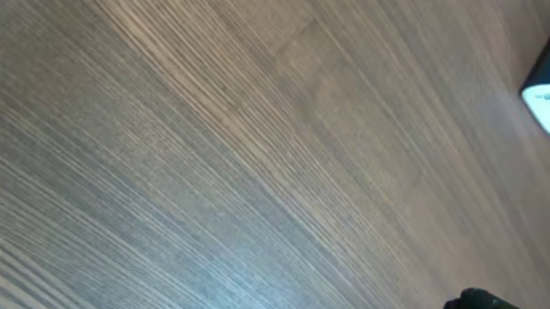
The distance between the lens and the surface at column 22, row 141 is 24 centimetres.
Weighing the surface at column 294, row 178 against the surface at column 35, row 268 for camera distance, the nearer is the surface at column 35, row 268.
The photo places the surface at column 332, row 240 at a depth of 38 centimetres.
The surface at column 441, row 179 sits 45 centimetres from the camera.
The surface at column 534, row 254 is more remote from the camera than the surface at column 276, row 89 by 23 centimetres.
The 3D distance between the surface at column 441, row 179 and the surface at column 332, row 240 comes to 12 centimetres.
